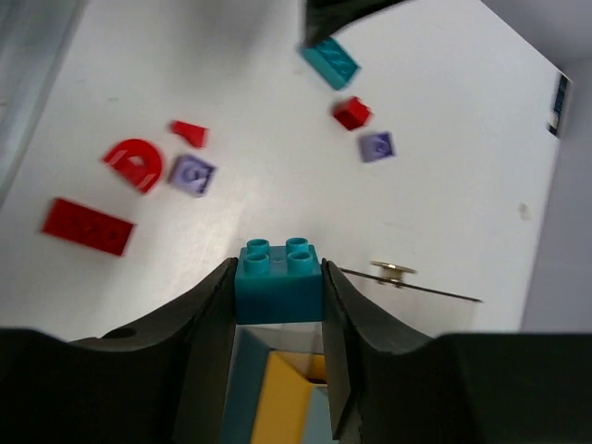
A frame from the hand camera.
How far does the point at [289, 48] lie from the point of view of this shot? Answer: 40.4 centimeters
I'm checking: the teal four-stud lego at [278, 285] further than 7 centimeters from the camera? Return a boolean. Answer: true
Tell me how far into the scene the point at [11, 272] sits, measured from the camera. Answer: 29.7 centimeters
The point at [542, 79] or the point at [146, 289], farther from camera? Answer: the point at [542, 79]
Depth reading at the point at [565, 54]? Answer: 64.0 centimeters
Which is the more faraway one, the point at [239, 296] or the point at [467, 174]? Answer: the point at [467, 174]
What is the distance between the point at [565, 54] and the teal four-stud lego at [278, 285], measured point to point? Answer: 78.0 centimeters
